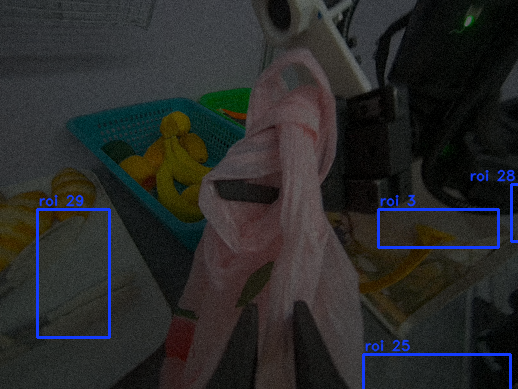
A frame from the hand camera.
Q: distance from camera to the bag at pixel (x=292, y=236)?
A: approx. 3.6 in
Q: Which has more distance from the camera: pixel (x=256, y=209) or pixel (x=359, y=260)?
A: pixel (x=359, y=260)
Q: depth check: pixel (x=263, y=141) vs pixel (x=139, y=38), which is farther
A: pixel (x=139, y=38)
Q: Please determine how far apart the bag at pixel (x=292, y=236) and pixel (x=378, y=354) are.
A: approx. 13.1 in
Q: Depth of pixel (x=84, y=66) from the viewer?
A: approx. 16.7 in
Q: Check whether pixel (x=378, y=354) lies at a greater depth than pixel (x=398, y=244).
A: yes
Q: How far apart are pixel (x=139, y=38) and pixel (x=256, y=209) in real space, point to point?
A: approx. 20.5 in
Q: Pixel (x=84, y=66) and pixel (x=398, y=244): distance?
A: approx. 23.3 in
